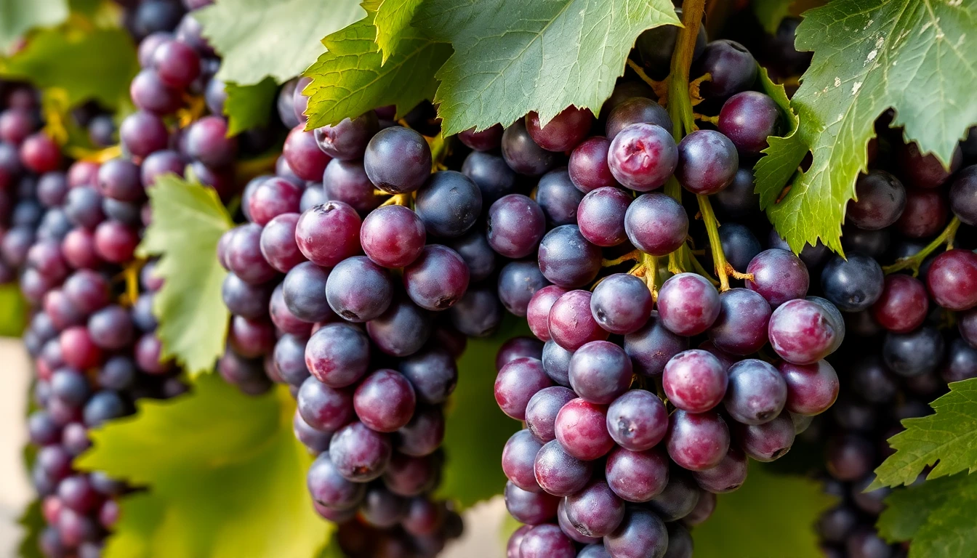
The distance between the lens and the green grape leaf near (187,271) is 15 inches.
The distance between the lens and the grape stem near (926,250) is 11 inches.
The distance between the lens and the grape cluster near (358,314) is 11 inches.
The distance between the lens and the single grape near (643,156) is 10 inches.
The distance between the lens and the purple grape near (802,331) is 10 inches.
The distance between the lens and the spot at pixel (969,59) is 10 inches.
